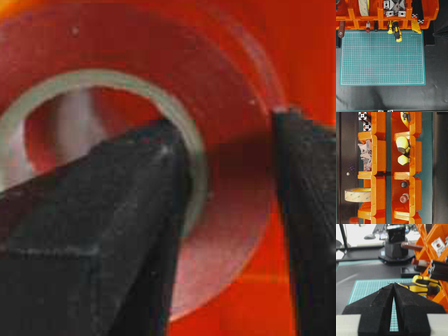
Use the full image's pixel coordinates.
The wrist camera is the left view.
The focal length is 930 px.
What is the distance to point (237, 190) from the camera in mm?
147

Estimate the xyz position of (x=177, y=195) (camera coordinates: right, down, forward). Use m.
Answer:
(0.002, 0.004, 0.147)

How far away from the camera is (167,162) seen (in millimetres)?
138

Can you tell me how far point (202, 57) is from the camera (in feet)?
0.46

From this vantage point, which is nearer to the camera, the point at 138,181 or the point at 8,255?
the point at 8,255

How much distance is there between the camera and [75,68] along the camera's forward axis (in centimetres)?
14.1

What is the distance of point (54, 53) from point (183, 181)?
0.095 ft

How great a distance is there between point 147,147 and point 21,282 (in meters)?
0.05

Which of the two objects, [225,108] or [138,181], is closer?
[138,181]

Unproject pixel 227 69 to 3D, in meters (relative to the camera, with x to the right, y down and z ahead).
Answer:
(0.009, -0.015, 0.139)

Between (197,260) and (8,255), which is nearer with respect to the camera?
(8,255)

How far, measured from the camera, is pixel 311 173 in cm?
12.1

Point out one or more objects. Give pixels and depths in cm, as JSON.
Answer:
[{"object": "tape", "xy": [84, 53], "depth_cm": 14.0}]

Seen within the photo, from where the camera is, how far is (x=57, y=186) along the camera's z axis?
0.12 metres

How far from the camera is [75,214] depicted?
4.16 inches

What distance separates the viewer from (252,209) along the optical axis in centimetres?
14.9

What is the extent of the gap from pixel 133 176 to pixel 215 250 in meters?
0.03

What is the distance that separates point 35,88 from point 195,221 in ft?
0.11
